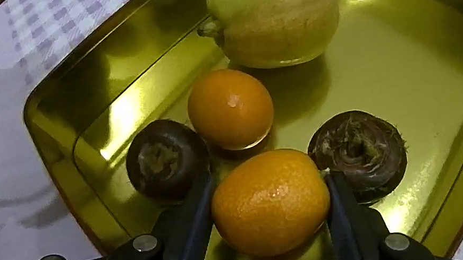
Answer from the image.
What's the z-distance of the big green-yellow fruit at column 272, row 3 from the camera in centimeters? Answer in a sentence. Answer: The range from the camera to the big green-yellow fruit at column 272, row 3 is 13.2 centimetres.
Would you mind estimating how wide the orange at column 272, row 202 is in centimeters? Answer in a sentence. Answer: From the image, the width of the orange at column 272, row 202 is estimated at 3.8 centimetres.
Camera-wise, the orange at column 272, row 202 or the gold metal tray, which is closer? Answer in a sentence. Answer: Out of the orange at column 272, row 202 and the gold metal tray, closest to the camera is the orange.
